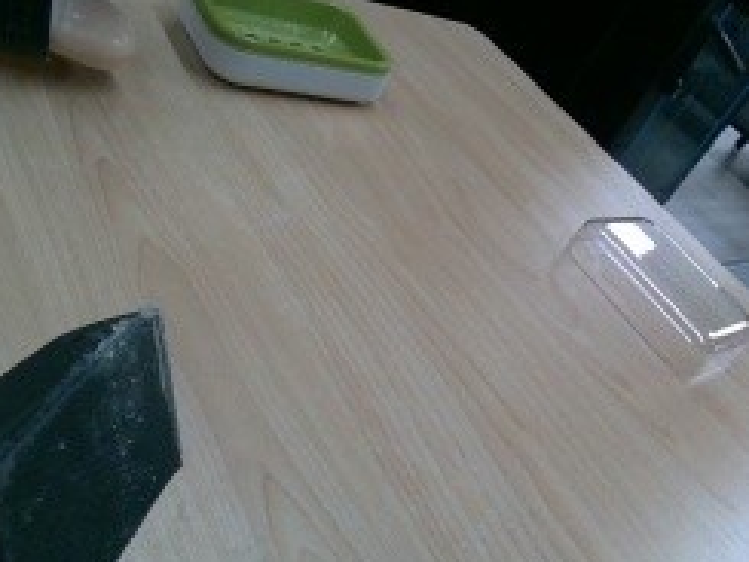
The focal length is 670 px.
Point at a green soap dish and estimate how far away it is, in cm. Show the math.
Pixel: (276, 41)
Edge pixels: (183, 19), (387, 60)
Size in pixels = √((387 − 183)² + (60 − 19)²) = 208 px
Real size ≈ 13.7 cm
Depth = focal length × real size ÷ size in pixels = 670 × 13.7 ÷ 208 = 44.1 cm
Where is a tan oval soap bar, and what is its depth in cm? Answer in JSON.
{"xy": [93, 41], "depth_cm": 34.4}
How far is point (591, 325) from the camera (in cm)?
41.0
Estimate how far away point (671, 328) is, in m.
0.42
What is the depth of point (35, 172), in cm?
29.8
